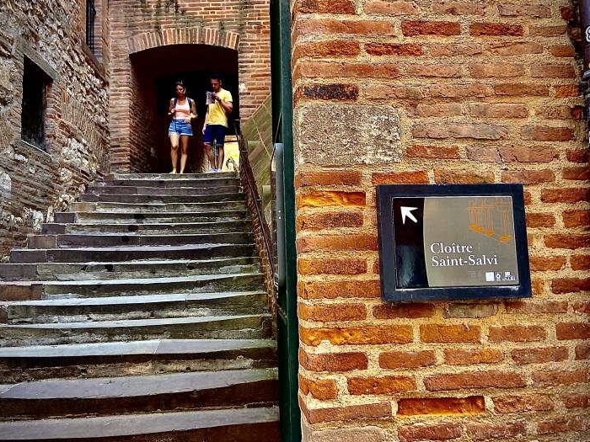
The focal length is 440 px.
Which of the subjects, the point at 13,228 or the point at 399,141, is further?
the point at 13,228

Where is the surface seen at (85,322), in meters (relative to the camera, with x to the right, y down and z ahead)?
(-1.82, 0.89, 3.84)

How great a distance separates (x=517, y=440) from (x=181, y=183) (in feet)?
20.3

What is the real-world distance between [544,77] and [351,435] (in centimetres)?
147

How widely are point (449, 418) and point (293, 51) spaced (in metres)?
1.45

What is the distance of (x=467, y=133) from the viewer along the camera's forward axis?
161 centimetres

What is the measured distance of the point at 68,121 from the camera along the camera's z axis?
257 inches

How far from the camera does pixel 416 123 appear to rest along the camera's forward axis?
1.60 m

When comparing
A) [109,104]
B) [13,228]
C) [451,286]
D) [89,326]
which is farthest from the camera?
[109,104]

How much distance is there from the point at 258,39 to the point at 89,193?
184 inches

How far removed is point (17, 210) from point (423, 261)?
4.99 meters

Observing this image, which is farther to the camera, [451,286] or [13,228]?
[13,228]

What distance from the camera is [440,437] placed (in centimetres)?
153

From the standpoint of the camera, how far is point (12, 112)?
194 inches

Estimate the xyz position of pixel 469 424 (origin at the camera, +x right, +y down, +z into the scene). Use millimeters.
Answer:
(603, 706, 1543)

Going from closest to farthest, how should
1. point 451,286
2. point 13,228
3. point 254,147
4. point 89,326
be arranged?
point 451,286, point 89,326, point 13,228, point 254,147

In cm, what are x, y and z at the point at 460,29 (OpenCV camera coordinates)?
(61, -71, 163)

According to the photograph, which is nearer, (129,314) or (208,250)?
(129,314)

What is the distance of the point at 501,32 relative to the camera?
1.65m

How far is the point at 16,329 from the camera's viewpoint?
3.66 m

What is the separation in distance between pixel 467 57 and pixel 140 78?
9.04 metres

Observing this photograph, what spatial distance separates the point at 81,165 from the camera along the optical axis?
22.7 ft

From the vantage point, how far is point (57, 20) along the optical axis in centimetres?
622
